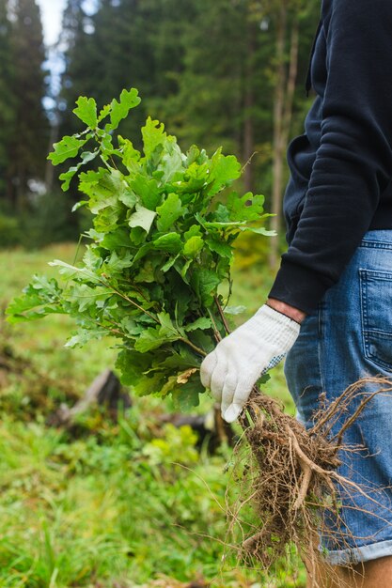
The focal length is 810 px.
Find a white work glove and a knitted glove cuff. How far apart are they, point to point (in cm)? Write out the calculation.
White work glove: pixel (246, 358), depth ≈ 117.8 cm
Knitted glove cuff: pixel (276, 328), depth ≈ 117.0 cm
Offset across the image ≈ 6.2 cm
Depth offset = 117.8 - 117.0 = 0.8 cm
Total distance = √(offset across the image² + depth offset²) = √(6.2² + 0.8²) = 6.3 cm
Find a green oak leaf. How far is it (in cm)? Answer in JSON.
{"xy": [122, 107], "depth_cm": 126.3}
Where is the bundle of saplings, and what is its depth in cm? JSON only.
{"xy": [180, 306], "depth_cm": 129.0}
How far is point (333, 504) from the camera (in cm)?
116.9
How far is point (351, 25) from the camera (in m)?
1.150
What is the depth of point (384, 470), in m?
1.155
